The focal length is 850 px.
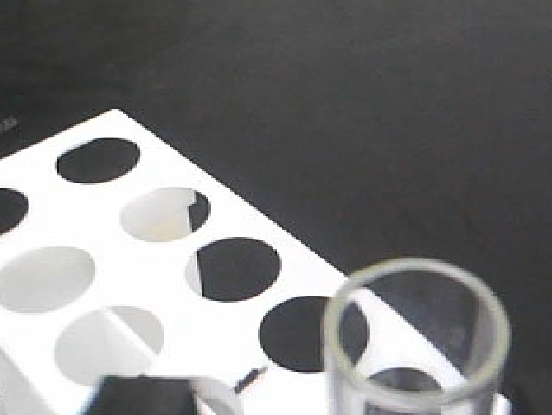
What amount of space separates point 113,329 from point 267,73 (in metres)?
0.273

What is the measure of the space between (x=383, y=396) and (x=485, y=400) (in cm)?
1.4

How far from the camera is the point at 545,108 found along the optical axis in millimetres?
416

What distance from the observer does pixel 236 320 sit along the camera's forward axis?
0.195 m

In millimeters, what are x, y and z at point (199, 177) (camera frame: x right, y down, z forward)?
(-21, -8, 237)

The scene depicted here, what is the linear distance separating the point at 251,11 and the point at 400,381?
396mm

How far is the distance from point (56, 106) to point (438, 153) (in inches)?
7.47

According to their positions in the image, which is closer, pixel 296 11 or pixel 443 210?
pixel 443 210

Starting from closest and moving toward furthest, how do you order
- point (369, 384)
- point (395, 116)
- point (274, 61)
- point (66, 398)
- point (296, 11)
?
point (369, 384) → point (66, 398) → point (395, 116) → point (274, 61) → point (296, 11)

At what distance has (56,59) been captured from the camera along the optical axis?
0.468m

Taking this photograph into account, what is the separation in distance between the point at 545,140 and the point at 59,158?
23.9 centimetres

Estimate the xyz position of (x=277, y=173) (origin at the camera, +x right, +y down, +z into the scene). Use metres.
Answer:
(0.001, -0.015, 0.385)

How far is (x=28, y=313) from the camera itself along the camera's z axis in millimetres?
216

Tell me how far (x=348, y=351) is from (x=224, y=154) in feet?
0.914

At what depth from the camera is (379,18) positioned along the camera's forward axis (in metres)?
0.491

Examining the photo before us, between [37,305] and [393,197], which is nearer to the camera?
[37,305]

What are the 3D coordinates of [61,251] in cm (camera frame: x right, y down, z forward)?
(-5.3, 1.1, 22.0)

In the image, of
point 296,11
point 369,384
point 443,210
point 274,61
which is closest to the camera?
point 369,384

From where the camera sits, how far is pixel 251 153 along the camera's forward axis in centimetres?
39.8

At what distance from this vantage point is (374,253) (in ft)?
1.129

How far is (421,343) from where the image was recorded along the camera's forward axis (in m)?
0.123

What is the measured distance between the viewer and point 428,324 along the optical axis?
117 millimetres

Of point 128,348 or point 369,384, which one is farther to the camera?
point 128,348
